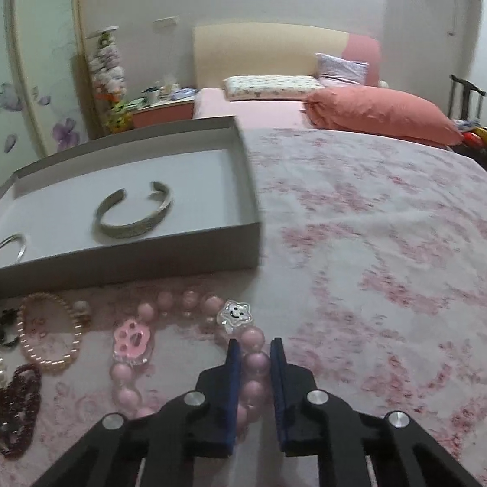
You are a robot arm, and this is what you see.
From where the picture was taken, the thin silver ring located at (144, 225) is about 0.18 m away.
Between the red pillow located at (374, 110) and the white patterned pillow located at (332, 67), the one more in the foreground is the red pillow.
